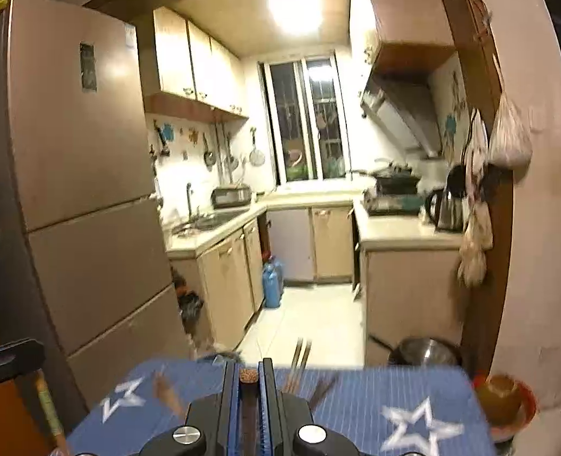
lens-to-point at (413,245) distance (feet):
4.6
lens-to-blue star-print desk at (410,400) distance (feet):
1.7
lens-to-point at (27,330) distance (feet):
2.4
lens-to-point at (246,222) distance (feet):
7.9
